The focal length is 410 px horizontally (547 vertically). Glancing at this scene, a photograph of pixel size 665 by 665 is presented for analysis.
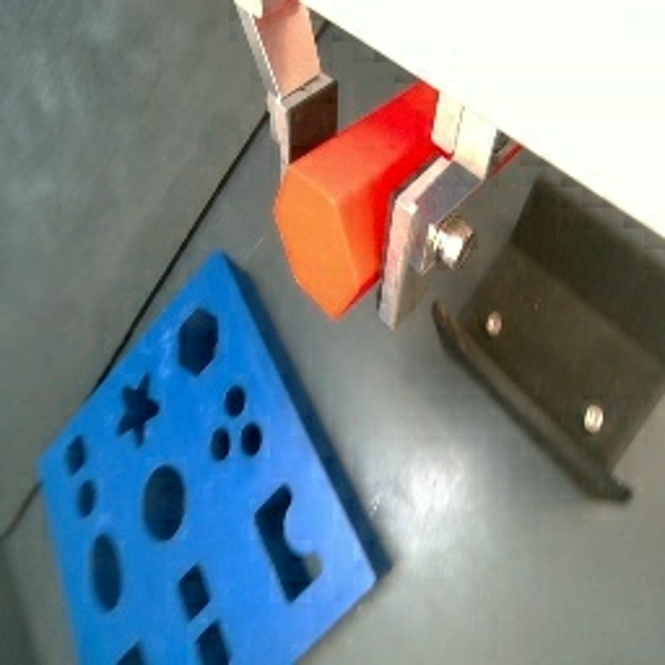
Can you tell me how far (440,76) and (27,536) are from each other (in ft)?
1.704

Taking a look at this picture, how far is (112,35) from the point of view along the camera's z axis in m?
0.358

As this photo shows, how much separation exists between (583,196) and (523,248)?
0.053 meters

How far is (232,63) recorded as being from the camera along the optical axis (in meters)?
0.390

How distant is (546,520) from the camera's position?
0.264 meters

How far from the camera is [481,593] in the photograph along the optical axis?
0.270 meters

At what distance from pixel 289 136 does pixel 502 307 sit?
0.708 ft

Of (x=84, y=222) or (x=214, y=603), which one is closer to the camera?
(x=214, y=603)

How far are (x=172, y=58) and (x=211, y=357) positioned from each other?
0.211m

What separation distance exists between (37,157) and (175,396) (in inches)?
8.36

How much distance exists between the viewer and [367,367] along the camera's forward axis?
0.328 metres

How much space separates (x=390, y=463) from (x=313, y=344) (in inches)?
3.91

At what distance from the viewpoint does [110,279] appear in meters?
0.404

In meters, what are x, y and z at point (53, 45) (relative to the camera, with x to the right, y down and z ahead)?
(-0.234, -0.188, 0.348)

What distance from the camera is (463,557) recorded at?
27.8cm

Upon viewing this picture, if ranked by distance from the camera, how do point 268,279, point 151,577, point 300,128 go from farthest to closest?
point 268,279 > point 151,577 > point 300,128

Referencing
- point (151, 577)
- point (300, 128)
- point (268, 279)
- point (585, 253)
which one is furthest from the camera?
point (268, 279)

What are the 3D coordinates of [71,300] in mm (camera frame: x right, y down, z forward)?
(-250, -26, 398)

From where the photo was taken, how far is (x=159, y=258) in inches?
16.23

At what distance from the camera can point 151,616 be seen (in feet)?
0.977

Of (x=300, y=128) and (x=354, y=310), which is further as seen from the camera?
(x=354, y=310)

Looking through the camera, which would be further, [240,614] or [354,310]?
[354,310]

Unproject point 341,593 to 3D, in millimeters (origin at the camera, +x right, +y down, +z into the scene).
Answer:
(11, 121, 253)
